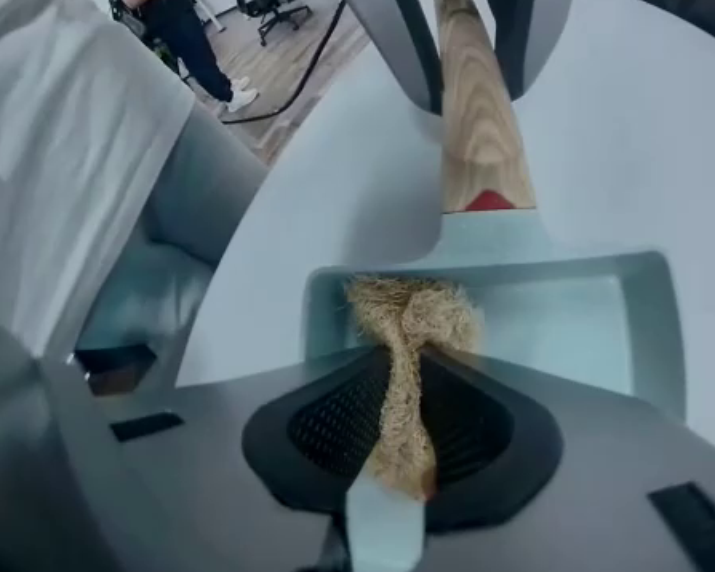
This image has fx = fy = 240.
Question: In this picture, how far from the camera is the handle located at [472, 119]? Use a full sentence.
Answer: The distance between the lens and the handle located at [472, 119] is 7.7 cm.

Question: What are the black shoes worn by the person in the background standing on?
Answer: The shoes are white, on a wood-look floor.

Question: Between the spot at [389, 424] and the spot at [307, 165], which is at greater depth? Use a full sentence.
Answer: Of the spot at [389, 424] and the spot at [307, 165], the one with the larger depth is the spot at [307, 165].

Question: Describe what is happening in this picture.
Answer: A gripper holds a tan, fibrous scrubbing brush against a pale blue-green rectangular pan on a white table, while another gripper holds the pan's handle.

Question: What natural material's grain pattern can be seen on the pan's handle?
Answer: Wood

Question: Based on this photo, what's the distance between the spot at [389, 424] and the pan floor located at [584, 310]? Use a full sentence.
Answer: Between the spot at [389, 424] and the pan floor located at [584, 310], the distance is 10.7 cm.

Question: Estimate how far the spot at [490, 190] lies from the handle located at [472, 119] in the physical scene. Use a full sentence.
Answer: The handle located at [472, 119] and the spot at [490, 190] are 3.3 cm apart.

